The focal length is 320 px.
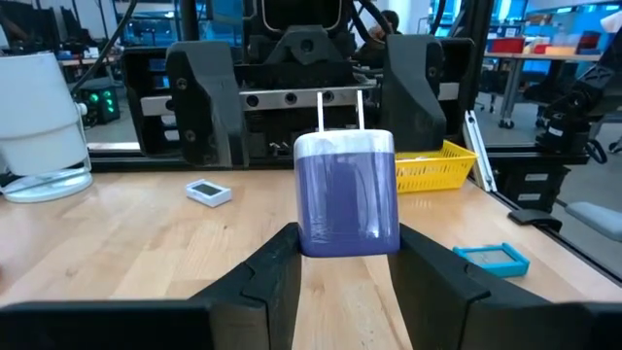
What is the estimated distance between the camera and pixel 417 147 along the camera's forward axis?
11.6cm

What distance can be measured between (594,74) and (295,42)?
0.65 metres

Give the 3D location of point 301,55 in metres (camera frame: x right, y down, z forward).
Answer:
(-0.006, -0.065, 0.168)

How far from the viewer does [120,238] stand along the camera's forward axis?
0.35 meters

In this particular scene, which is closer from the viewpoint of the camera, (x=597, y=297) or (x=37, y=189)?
(x=597, y=297)

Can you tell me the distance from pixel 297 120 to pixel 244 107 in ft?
0.10

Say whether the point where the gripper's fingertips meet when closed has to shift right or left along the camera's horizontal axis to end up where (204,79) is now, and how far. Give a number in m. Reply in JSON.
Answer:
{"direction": "left", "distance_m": 0.055}

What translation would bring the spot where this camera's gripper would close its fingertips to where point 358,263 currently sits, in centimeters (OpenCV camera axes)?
(3.5, 6.8, 21.1)

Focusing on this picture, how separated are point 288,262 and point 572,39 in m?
4.53

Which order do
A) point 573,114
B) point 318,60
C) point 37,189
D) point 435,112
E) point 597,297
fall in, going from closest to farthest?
point 435,112 → point 318,60 → point 597,297 → point 37,189 → point 573,114

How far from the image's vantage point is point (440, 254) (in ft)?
0.26

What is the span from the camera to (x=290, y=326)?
82 mm

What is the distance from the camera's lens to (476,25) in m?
0.49

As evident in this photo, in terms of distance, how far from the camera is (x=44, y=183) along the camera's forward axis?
0.44 meters

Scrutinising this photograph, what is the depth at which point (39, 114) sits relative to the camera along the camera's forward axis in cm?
40.1

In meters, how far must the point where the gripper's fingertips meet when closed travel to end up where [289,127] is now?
0.09

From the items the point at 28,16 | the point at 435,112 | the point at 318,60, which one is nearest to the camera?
the point at 435,112

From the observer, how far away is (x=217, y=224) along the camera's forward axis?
1.263ft

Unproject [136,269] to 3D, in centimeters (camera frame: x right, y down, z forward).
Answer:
(-17.2, 8.9, 30.4)

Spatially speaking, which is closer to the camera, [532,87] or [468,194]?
[468,194]

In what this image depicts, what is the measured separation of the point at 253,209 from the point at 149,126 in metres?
0.26

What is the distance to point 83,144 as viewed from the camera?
47.1cm

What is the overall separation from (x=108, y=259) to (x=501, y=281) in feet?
1.17

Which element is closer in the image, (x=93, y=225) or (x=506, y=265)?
(x=506, y=265)

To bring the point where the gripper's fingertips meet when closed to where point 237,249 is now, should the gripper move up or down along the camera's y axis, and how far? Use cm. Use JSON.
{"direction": "down", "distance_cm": 5.7}

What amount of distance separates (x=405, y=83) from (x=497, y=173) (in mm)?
562

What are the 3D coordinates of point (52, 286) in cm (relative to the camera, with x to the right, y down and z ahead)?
(-23.4, 9.7, 28.1)
